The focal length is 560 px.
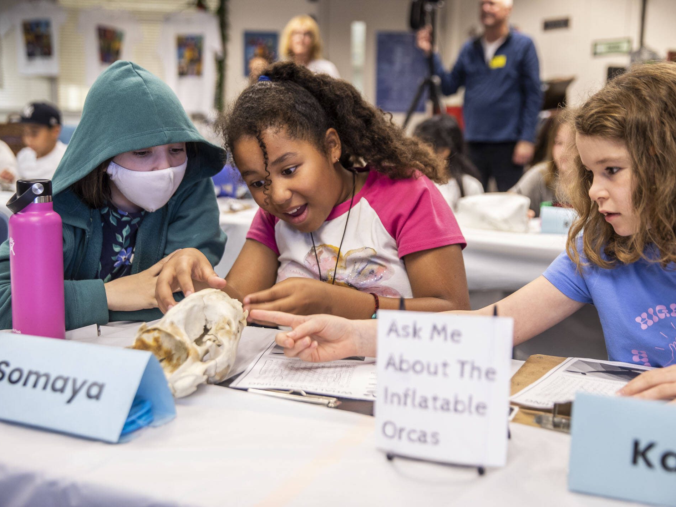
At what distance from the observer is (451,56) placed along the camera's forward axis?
5.83m

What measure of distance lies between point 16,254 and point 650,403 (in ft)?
2.67

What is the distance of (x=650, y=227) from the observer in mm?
890

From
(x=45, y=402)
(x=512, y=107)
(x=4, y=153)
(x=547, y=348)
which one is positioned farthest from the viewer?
(x=4, y=153)

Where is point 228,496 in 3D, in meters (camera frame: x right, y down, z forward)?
(-0.10, 0.22, 0.51)

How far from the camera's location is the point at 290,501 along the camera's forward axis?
0.51m

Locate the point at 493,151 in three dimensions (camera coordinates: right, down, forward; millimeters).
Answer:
(1000, -660, 3633)

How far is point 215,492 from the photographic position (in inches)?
20.5

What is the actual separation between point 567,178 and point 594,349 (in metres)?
0.82

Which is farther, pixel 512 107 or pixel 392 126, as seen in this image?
pixel 512 107

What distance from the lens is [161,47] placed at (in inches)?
210

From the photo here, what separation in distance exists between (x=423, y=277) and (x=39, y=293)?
695 mm

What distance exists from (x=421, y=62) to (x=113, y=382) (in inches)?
225

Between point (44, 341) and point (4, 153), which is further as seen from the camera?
point (4, 153)

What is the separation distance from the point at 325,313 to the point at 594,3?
5.18 metres

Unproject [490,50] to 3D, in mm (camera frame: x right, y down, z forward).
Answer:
(961, -1281, 3549)

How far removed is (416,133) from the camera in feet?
10.2

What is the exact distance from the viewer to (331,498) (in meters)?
0.51

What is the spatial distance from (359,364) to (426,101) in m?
5.35

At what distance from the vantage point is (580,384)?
78 centimetres

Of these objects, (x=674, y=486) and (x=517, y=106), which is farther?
(x=517, y=106)

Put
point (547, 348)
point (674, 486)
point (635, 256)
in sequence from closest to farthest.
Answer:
point (674, 486), point (635, 256), point (547, 348)

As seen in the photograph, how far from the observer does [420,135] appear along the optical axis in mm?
3021
